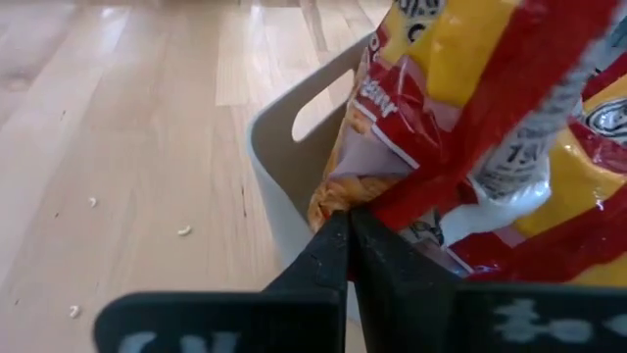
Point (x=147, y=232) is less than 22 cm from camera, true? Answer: yes
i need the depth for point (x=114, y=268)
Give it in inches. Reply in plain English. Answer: In camera coordinates, point (x=114, y=268) has a depth of 6.0 in.
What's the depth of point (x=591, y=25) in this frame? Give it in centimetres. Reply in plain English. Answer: Point (x=591, y=25) sits 6.1 cm from the camera.
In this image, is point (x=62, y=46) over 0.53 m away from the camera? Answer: no
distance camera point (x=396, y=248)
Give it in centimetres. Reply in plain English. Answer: Relative to the camera, point (x=396, y=248) sits at a depth of 7.6 cm.
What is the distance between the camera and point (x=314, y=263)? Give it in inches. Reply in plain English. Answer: Point (x=314, y=263) is at a depth of 2.7 in.
